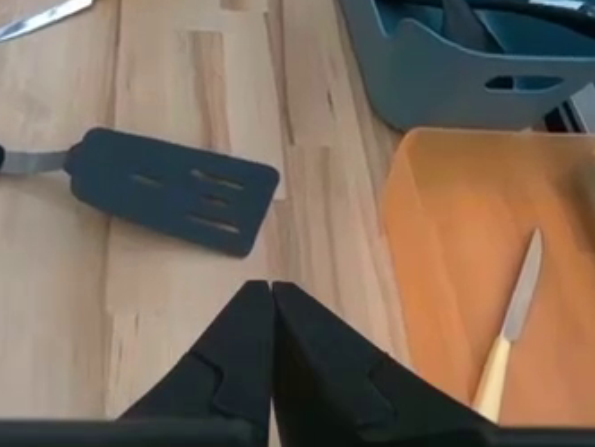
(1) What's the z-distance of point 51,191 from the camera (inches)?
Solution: 16.1
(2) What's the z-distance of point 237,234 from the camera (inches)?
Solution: 16.8
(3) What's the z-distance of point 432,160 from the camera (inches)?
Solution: 18.0
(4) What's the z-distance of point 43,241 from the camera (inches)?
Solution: 15.4
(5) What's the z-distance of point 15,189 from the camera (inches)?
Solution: 15.9
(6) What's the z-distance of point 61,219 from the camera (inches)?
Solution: 15.8
